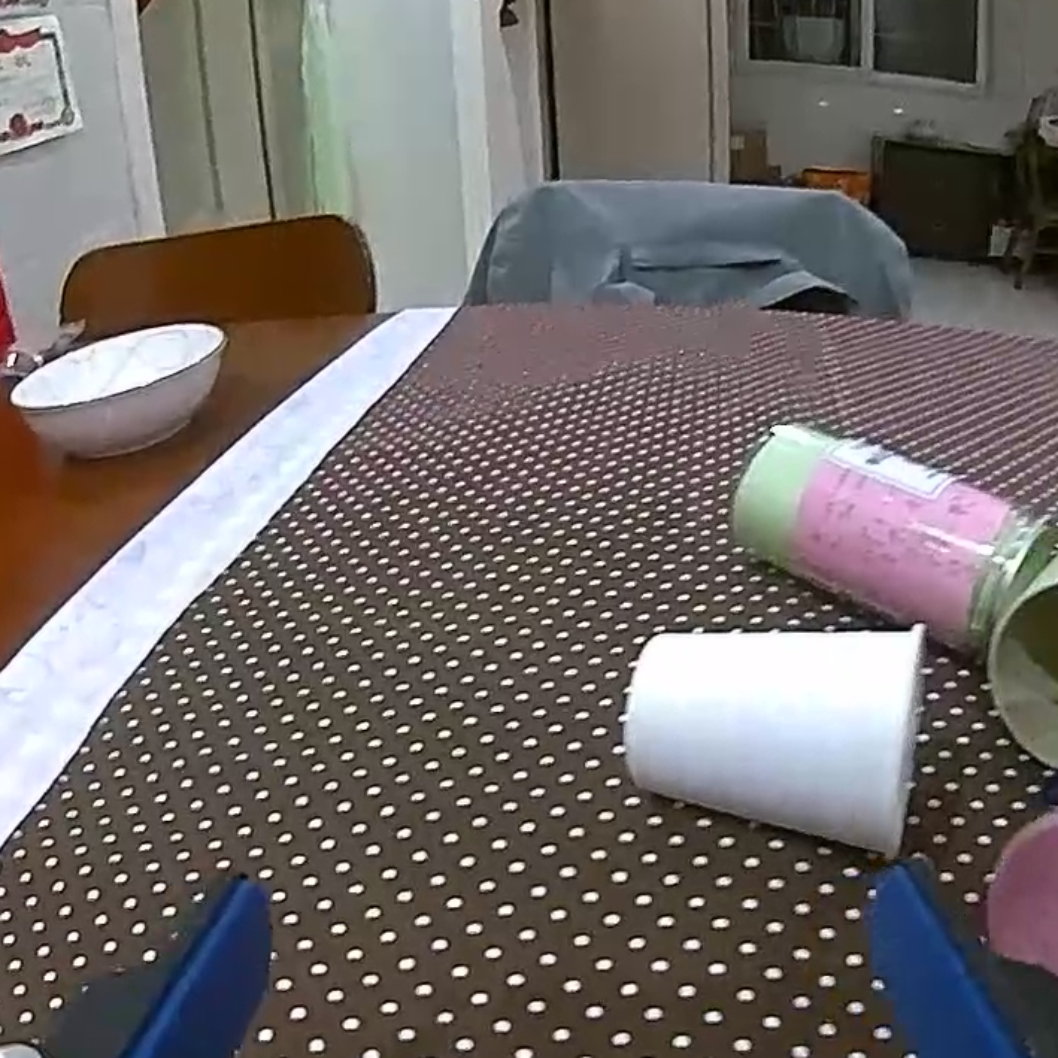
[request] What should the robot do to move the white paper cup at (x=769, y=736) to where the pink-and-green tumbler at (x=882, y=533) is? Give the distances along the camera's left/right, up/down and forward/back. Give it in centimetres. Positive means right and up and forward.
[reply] +6.8, +7.1, +9.1
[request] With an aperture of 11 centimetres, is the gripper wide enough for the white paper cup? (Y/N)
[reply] Y
